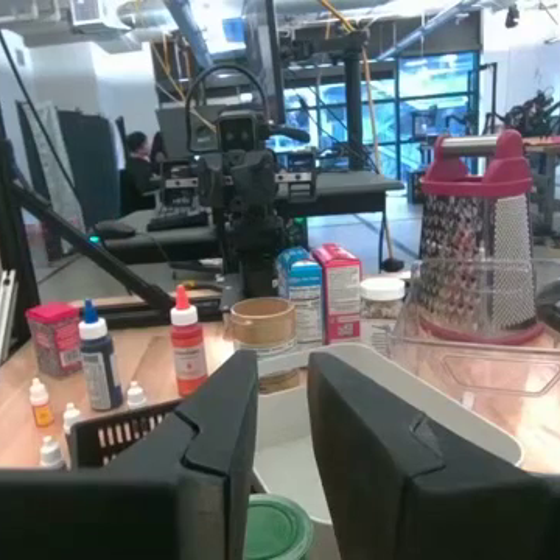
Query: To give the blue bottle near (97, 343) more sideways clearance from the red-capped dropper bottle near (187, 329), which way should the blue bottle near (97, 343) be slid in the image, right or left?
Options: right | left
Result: left
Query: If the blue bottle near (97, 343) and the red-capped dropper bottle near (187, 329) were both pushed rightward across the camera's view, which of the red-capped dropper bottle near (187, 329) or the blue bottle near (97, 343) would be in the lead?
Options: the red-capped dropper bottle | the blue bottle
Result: the red-capped dropper bottle
